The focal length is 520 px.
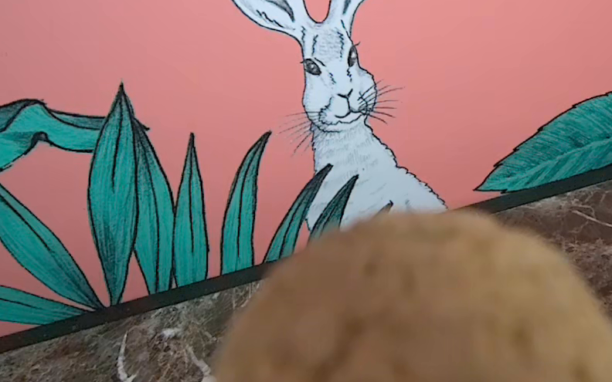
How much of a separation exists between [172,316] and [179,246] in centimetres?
6.1

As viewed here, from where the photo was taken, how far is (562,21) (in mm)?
421

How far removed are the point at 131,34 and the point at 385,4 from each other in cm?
19.1

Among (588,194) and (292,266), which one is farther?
(588,194)

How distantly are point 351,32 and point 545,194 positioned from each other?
257mm

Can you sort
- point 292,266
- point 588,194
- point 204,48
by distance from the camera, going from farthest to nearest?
point 588,194 > point 204,48 > point 292,266

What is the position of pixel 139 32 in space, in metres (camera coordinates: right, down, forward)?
(-0.118, -0.113, 0.417)

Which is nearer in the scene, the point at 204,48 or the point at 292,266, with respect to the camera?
the point at 292,266

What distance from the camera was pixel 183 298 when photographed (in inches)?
20.82

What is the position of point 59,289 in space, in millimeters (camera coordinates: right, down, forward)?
(-211, 78, 555)

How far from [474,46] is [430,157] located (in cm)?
11.3

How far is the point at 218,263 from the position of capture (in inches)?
21.75

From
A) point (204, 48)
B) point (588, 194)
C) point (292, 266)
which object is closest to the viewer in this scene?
point (292, 266)

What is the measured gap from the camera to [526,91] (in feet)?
1.508

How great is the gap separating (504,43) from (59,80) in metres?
0.356

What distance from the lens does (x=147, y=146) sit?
0.473 metres

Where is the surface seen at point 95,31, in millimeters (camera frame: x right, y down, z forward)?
(-146, -112, 415)

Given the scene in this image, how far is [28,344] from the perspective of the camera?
53.6 cm

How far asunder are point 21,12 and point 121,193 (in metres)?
0.155

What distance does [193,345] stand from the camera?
0.478 m

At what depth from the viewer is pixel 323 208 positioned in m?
0.524

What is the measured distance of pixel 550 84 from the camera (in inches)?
17.97
